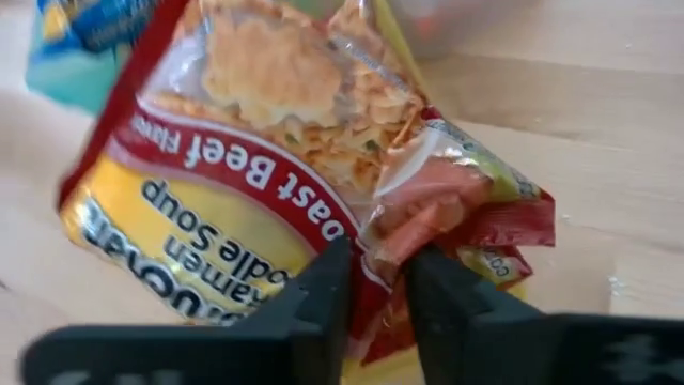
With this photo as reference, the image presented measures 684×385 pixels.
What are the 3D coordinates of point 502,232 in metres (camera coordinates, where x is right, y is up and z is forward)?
(0.049, -0.012, 0.105)

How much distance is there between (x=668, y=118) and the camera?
0.173 meters

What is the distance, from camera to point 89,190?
0.116 metres

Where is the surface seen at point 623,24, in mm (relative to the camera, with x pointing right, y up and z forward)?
(159, 96, 195)

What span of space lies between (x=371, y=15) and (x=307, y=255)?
7.7 centimetres

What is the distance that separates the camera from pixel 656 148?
0.170 meters

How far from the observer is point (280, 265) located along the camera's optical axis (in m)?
0.105

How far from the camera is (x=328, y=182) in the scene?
10.4 centimetres

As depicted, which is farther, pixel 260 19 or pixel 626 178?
pixel 626 178

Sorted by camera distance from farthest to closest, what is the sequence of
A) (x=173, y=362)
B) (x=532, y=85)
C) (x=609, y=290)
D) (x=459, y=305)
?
(x=532, y=85), (x=609, y=290), (x=459, y=305), (x=173, y=362)

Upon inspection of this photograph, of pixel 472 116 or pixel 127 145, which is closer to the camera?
pixel 127 145

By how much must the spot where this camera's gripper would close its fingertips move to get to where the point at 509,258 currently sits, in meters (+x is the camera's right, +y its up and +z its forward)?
(0.043, -0.002, 0.001)

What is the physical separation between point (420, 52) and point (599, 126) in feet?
0.361

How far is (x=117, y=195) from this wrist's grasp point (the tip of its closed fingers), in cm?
8.7

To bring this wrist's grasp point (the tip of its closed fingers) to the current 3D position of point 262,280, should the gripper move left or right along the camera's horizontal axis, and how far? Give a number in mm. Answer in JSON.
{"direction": "left", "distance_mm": 35}

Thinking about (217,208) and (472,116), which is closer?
(217,208)

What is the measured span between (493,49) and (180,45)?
0.180 metres

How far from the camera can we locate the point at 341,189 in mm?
103

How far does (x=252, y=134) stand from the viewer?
0.349 ft

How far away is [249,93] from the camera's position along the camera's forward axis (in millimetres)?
106

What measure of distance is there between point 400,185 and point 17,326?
299 mm

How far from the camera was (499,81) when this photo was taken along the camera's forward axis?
0.669 feet

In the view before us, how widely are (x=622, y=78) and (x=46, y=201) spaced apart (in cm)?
40.4

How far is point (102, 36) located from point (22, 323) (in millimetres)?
208

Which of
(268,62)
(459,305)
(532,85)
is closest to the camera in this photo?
(459,305)

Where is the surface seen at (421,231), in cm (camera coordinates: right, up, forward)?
(2.1, -1.0, 9.3)

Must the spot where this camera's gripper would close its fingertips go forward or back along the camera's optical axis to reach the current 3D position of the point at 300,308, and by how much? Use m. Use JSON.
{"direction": "back", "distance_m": 0.048}
